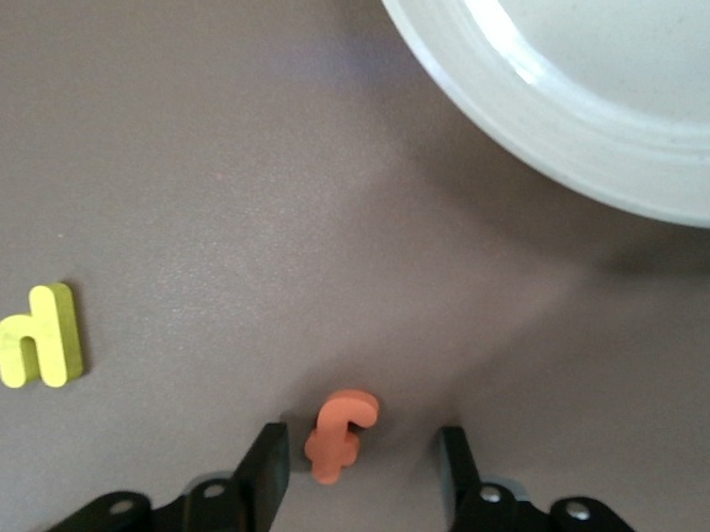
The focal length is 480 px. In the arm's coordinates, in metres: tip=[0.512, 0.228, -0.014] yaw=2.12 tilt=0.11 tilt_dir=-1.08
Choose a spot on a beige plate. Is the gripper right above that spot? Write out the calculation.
Beige plate: at (640, 91)
Where the gripper would land: (365, 451)
Error right in the image ≈ 0.080 m
Error up in the image ≈ 0.113 m
Image right, in the arm's axes = (cos(yaw), sin(yaw)) = (cos(2.12), sin(2.12)) = (-0.522, 0.853)
Image up, in the arm's axes = (-sin(yaw), cos(yaw)) = (-0.853, -0.522)
Move = error right · image right + error up · image up = 0.080 · (-0.522, 0.853) + 0.113 · (-0.853, -0.522) = (-0.138, 0.009) m
New position = tip + move = (0.512, 0.228) + (-0.138, 0.009) = (0.374, 0.237) m
Distance to move = √((-0.138)² + 0.009²) = 0.138 m
Lined up (within 0.02 m)? 0.138 ≥ 0.02, so no
